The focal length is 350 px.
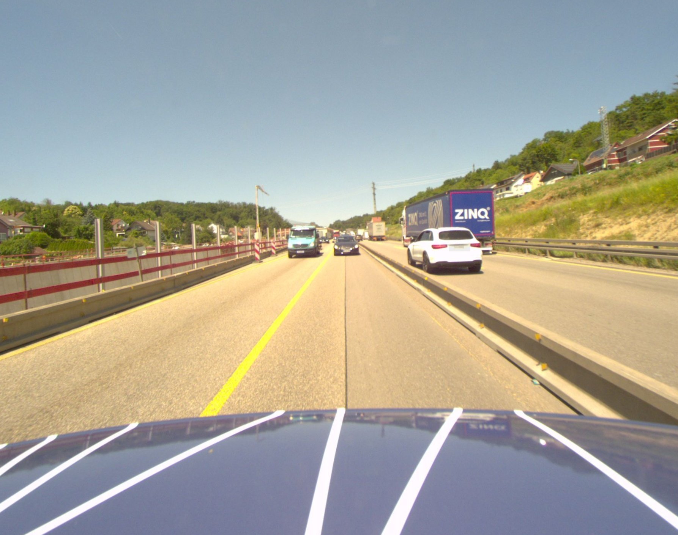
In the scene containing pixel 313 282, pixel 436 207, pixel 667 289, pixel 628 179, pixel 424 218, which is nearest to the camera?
pixel 667 289

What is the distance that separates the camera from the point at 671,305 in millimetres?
6883

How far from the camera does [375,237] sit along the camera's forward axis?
229 feet

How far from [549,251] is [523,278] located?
7107mm

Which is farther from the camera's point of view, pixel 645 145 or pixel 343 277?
pixel 645 145

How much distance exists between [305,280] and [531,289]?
719 centimetres

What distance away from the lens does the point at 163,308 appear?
868 cm

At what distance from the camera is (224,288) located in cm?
1163

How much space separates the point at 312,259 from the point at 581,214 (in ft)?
60.7

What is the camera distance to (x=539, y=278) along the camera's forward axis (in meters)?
11.4

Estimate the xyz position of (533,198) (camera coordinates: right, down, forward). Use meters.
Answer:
(32.82, -11.59, 57.05)

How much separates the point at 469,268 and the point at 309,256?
17.1 m

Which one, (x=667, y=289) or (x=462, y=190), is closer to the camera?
(x=667, y=289)

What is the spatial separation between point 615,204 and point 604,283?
15.2m

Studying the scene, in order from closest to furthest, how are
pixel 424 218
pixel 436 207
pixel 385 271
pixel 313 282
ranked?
pixel 313 282 < pixel 385 271 < pixel 436 207 < pixel 424 218

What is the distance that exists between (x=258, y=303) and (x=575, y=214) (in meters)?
23.5

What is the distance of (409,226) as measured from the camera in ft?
103

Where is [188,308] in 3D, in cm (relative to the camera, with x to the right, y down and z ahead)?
(-365, 96, 851)

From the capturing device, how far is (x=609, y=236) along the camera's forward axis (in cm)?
1853

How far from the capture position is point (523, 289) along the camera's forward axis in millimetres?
9374

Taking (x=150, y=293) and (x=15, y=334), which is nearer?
(x=15, y=334)

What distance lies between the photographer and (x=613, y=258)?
12559 mm

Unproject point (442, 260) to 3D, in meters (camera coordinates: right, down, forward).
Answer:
(3.11, -0.23, 10.41)
